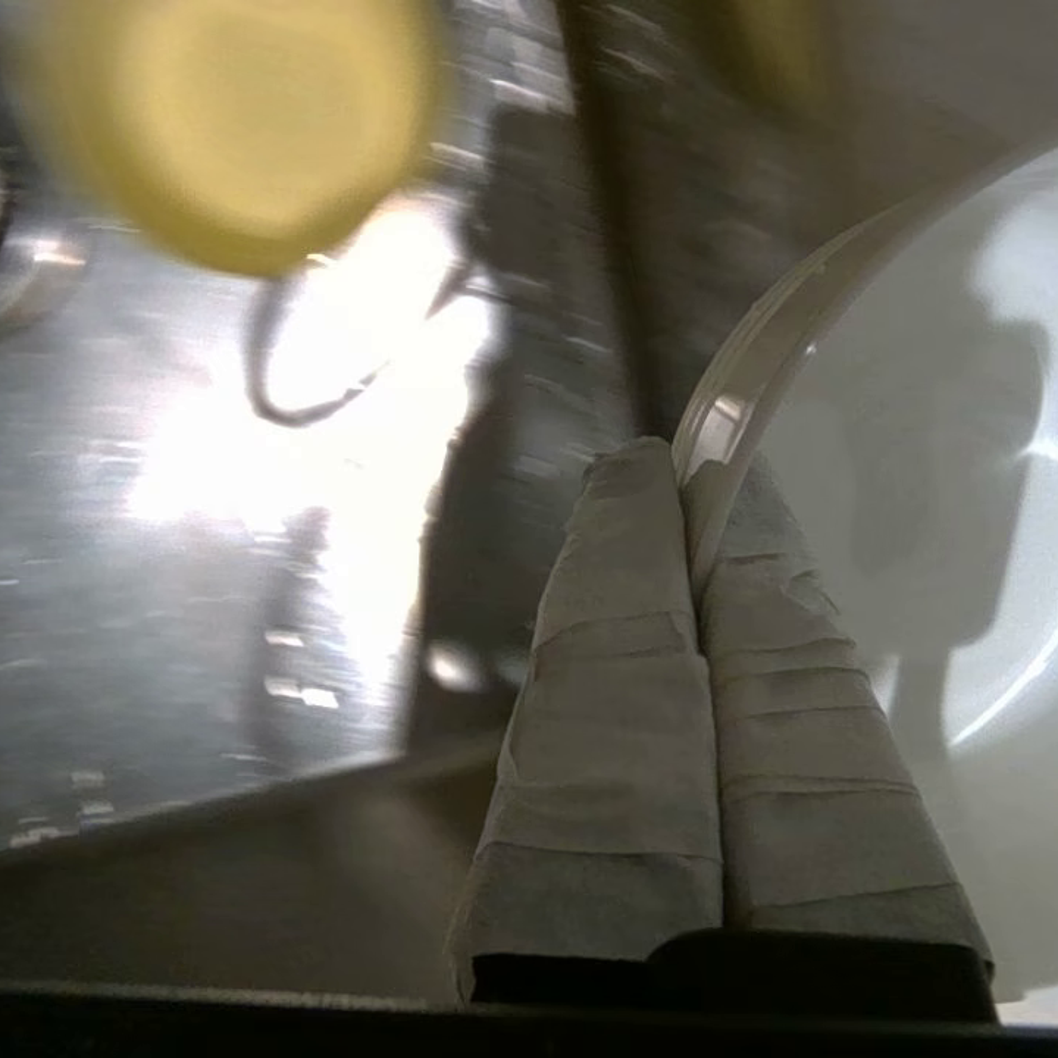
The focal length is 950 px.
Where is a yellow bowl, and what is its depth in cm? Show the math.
Pixel: (224, 127)
Endpoints: (38, 138), (432, 138)
Size in pixels = 432 − 38 = 394 px
Physical size ≈ 13.7 cm
Distance = focal length × physical size / size in pixels = 950 × 13.7 / 394 = 33.0 cm
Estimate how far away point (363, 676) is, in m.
0.395
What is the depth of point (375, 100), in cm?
33.3
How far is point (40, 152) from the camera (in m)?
0.331
